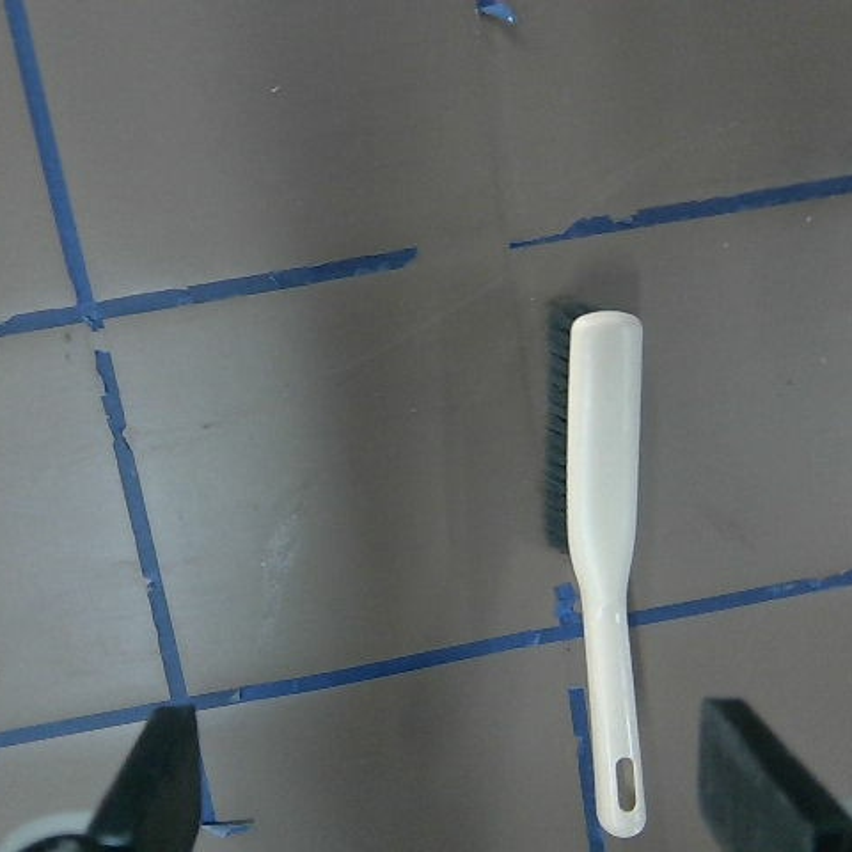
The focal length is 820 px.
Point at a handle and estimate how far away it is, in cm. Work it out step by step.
Location: (620, 806)
Opposite edges: (591, 723), (636, 719)
Span in the image = √((636 − 591)² + (723 − 719)²) = 45 px
Real span ≈ 2.4 cm
Depth = focal length × real span ÷ span in the image = 820 × 2.4 ÷ 45 = 43.7 cm
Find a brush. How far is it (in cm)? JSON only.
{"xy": [593, 345], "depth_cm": 42.5}
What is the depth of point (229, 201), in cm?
45.0
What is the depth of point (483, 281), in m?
0.468
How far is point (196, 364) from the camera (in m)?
0.463
